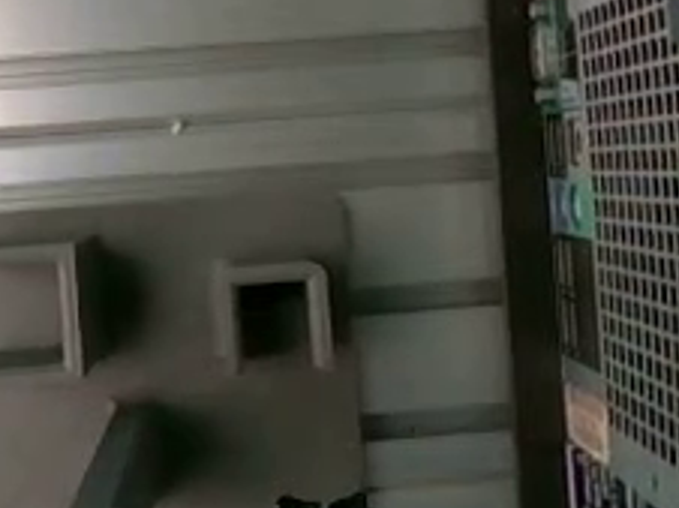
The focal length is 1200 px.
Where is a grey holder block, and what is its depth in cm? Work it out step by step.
Location: (265, 305)
Opposite edges: (214, 317), (331, 317)
Apparent size = 331 - 214 = 117 px
Real size: about 3.3 cm
Distance from the camera = focal length * real size / apparent size = 1200 * 3.3 / 117 = 33.8 cm
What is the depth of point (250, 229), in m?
0.371
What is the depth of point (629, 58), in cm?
28.7
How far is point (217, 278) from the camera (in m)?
0.337
